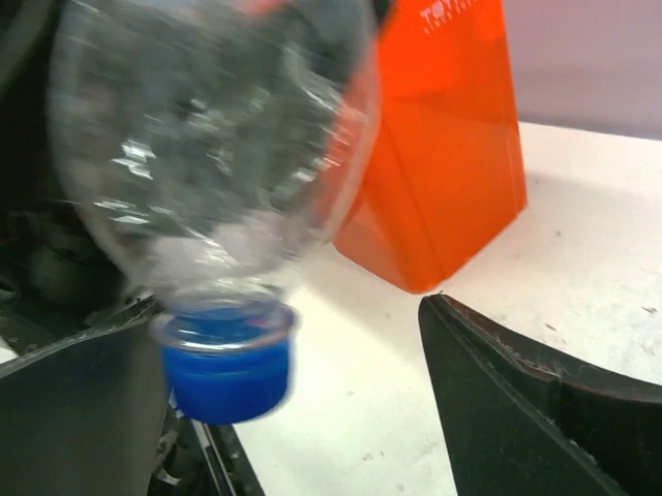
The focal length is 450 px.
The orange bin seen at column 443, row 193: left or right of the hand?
Hmm, right.

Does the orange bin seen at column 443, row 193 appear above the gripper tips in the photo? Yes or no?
Yes.

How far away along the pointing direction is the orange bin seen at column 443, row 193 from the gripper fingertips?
Estimated 0.31 meters.

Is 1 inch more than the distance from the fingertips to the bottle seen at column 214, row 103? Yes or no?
No

